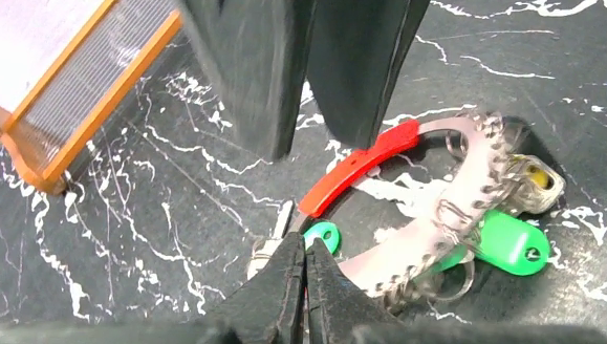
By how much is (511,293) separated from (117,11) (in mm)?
516

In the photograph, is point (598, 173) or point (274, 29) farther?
point (598, 173)

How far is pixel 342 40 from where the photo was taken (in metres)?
0.139

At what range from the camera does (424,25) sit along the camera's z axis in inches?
11.33

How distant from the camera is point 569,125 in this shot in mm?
209

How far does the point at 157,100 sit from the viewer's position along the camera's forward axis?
41.9cm

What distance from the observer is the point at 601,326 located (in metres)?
0.166

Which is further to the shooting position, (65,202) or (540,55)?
(65,202)

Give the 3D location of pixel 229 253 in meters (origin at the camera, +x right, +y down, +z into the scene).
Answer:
(-0.047, 0.051, 0.284)

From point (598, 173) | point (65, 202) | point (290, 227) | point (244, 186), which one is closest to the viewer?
point (598, 173)

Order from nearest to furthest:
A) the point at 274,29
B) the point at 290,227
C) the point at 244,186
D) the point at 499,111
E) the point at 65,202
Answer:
the point at 274,29
the point at 499,111
the point at 290,227
the point at 244,186
the point at 65,202

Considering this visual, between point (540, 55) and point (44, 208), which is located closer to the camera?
point (540, 55)

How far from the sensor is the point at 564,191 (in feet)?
0.643

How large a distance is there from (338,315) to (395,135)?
0.178 meters

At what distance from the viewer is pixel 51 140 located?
459 millimetres

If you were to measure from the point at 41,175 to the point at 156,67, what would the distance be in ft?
0.477

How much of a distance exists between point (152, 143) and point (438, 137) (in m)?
0.249

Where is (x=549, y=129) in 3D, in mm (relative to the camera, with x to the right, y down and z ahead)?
(117, -20, 213)

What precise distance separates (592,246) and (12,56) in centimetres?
64.4

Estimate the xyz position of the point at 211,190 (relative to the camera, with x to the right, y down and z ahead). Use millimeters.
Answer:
(-65, 13, 321)

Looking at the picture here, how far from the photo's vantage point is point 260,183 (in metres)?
0.298

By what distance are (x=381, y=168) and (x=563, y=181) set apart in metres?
0.091

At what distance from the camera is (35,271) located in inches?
15.55
